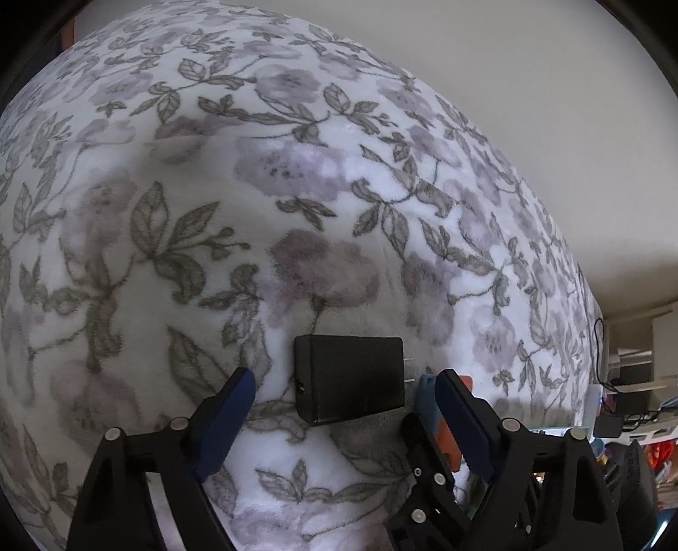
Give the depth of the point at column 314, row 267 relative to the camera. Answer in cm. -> That's 14.7 centimetres.
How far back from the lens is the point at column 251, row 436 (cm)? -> Roughly 11.5 centimetres.
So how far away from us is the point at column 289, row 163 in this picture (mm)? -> Its depth is about 149 millimetres.
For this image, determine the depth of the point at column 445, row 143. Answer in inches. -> Maybe 9.0 inches.
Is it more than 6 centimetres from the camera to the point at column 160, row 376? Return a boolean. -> true
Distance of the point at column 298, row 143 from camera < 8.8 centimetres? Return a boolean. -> false
